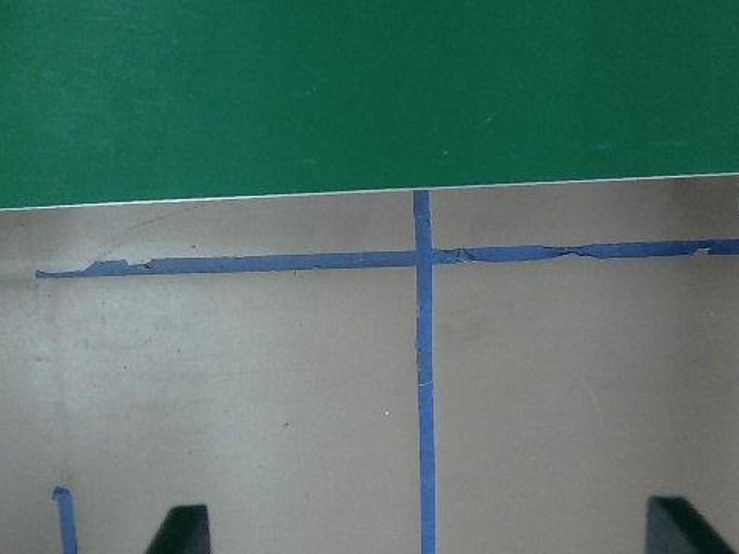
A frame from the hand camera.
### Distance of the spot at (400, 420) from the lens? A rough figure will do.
About 48 centimetres.

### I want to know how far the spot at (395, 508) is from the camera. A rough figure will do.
Depth: 49 centimetres.

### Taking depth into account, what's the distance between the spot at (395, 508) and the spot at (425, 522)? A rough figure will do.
Straight line: 2 centimetres.

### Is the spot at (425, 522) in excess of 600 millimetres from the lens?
No.

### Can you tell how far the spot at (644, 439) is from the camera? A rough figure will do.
Close to 48 centimetres.

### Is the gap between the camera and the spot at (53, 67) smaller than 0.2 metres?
No.

